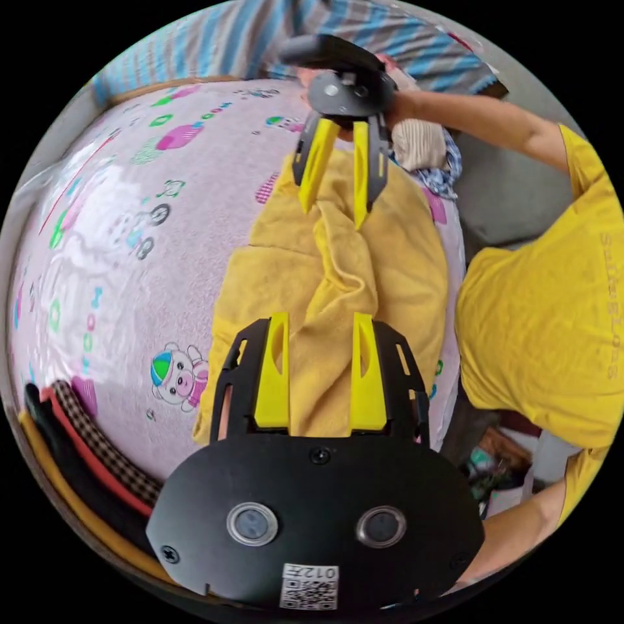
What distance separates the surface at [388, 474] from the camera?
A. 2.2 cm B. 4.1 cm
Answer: B
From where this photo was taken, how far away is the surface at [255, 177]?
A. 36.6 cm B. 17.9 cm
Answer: A
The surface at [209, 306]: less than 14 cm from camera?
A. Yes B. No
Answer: B
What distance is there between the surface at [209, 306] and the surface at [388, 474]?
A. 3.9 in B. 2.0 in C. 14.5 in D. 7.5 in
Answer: C
